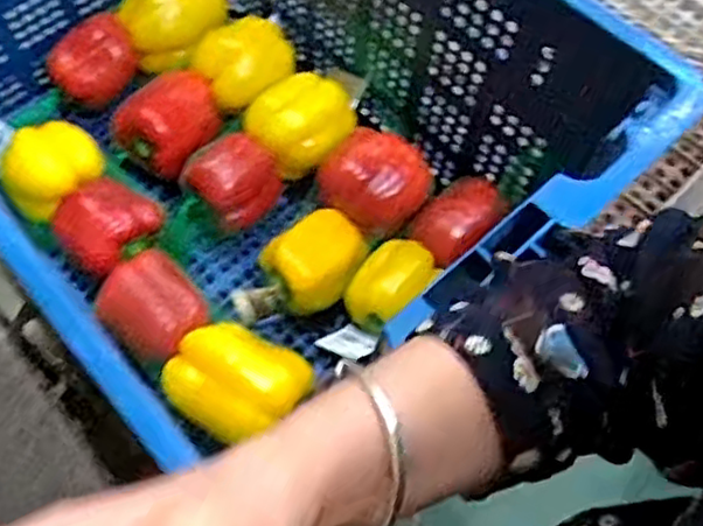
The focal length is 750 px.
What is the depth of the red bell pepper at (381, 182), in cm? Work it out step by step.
Opposite edges: (333, 150), (418, 210)
True size: about 10.0 cm
Size in pixels = sqrt((418 - 333)^2 + (210 - 150)^2) = 104 px
Depth = focal length * true size / size in pixels = 750 * 10.0 / 104 = 72.1 cm
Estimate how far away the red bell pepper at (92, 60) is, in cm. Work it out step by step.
Opposite edges: (57, 87), (129, 33)
True size: about 9.5 cm
Size in pixels = sqrt((129 - 57)^2 + (87 - 33)^2) = 90 px
Depth = focal length * true size / size in pixels = 750 * 9.5 / 90 = 79.2 cm
